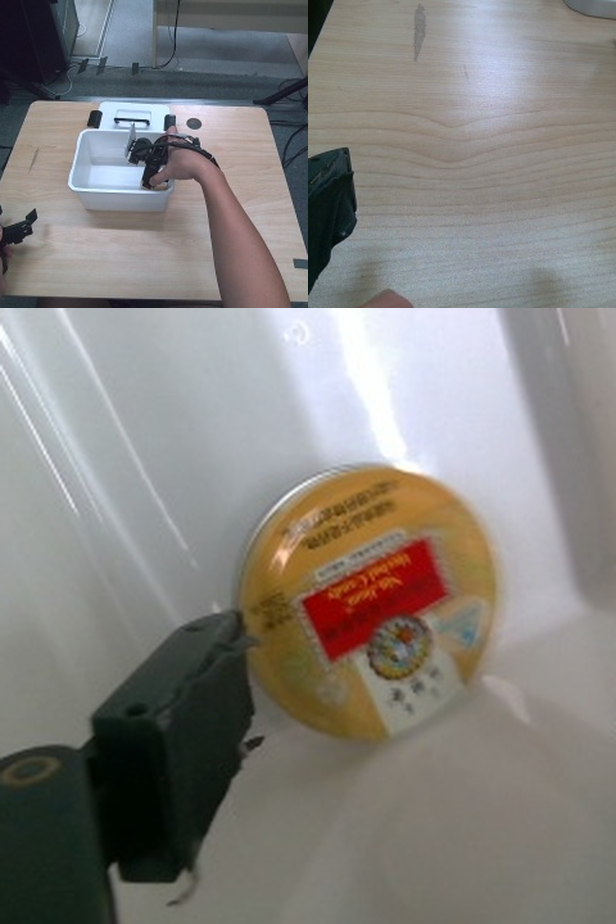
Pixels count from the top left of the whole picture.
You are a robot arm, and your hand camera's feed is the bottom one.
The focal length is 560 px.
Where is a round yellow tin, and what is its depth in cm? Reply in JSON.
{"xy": [375, 599], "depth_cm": 16.3}
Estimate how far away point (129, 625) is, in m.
0.163
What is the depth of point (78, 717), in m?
0.166
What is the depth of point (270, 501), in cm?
16.2
